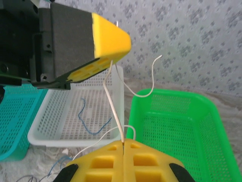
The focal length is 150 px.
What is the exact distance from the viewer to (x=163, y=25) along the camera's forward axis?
53.8cm

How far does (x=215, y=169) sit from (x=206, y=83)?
375 mm

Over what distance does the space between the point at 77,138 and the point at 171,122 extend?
1.089ft

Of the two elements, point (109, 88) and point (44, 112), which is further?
point (109, 88)

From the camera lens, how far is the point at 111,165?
72mm

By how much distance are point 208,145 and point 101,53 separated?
466mm

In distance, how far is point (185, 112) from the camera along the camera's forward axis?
53.8cm

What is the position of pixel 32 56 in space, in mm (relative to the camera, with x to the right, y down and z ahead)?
(-71, -27, 116)

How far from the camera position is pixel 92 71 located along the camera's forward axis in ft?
0.451

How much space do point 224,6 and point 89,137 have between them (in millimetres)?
595

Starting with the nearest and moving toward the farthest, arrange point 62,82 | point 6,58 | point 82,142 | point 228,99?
point 6,58 < point 62,82 < point 82,142 < point 228,99

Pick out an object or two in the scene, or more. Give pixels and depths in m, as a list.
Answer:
- white basket (56, 113): 0.522 m
- green basket (178, 92): 0.507 m

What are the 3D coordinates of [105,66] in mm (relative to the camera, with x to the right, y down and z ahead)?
(-15, -24, 141)

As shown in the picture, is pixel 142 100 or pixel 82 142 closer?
pixel 82 142

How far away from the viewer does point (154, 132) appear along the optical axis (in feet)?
1.655

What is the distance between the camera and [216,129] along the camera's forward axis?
417 mm

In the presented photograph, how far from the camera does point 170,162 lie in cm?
6.3

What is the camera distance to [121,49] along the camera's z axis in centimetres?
12.3
